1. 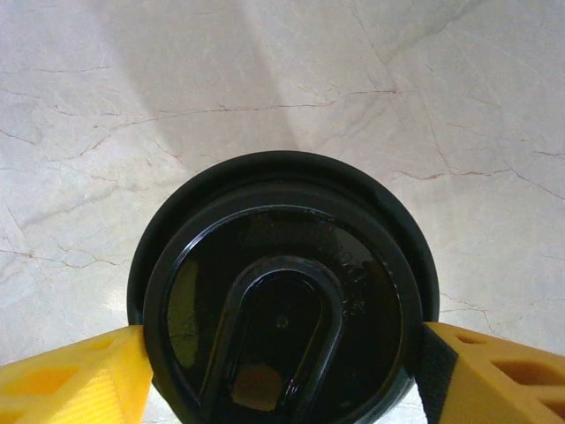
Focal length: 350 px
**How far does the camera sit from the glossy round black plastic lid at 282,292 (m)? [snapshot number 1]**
0.088 metres

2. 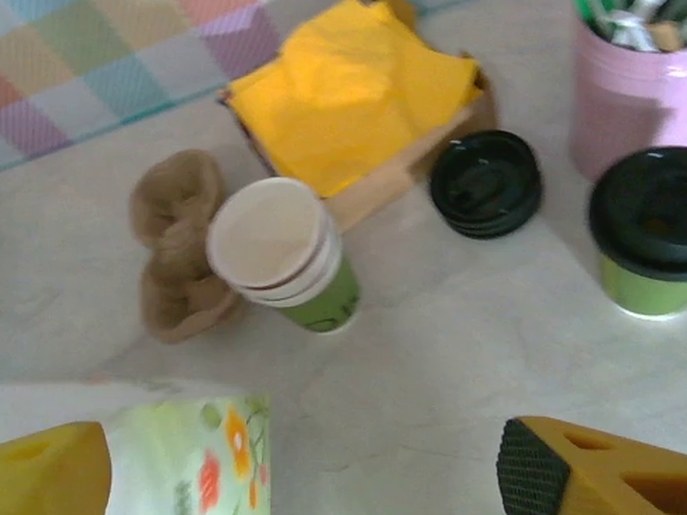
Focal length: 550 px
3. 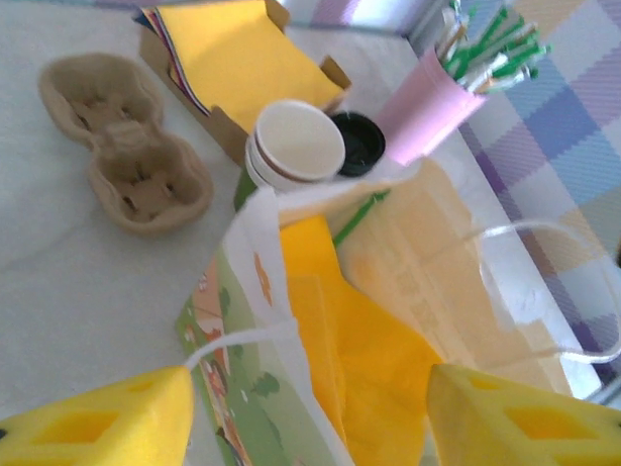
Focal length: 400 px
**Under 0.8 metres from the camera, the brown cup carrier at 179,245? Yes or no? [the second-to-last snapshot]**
Yes

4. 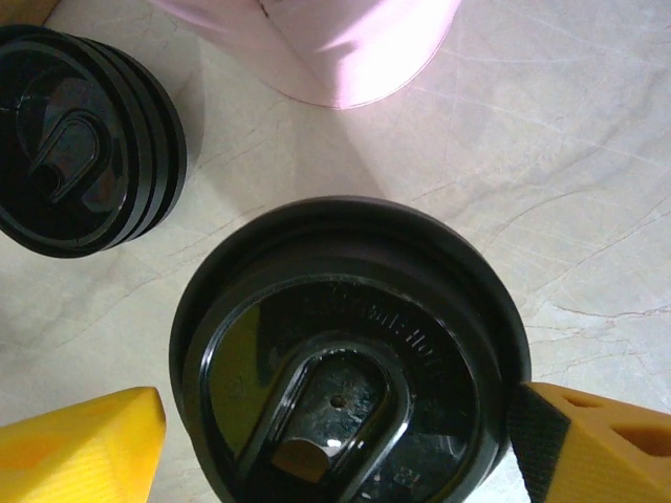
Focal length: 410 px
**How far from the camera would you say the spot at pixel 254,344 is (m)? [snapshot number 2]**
0.517 metres

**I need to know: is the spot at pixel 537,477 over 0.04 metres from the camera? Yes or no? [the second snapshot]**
Yes

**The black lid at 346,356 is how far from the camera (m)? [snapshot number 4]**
0.087 metres

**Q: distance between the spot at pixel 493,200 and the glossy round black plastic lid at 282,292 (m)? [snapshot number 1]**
0.173 metres

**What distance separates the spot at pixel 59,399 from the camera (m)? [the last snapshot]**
0.244 metres

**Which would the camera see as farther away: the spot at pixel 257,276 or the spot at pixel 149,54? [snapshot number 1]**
The spot at pixel 149,54

